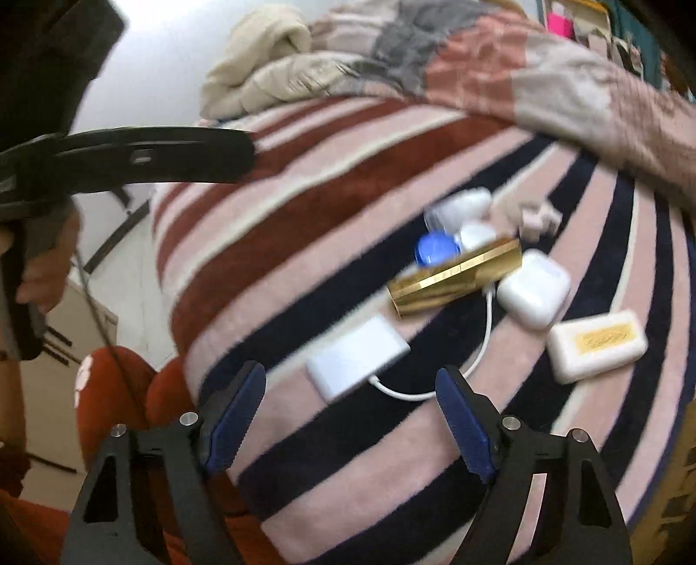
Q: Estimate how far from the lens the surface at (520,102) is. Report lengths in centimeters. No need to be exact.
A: about 25 centimeters
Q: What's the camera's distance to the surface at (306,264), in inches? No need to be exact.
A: about 8 inches
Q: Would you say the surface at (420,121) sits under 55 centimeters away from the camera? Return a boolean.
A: true
